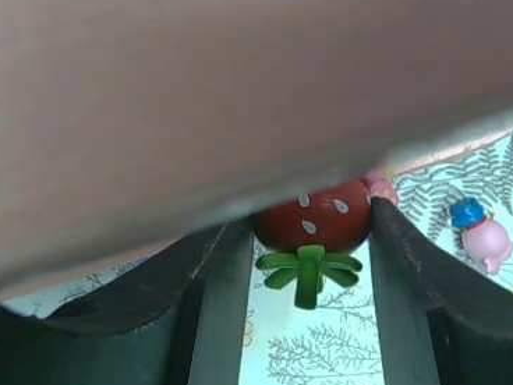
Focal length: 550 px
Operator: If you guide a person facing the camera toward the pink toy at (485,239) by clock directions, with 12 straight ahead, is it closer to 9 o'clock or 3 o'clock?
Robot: 9 o'clock
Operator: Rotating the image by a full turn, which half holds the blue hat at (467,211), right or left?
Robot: right
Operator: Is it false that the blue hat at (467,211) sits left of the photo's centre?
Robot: yes
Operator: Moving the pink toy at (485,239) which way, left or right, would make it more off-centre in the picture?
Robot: right
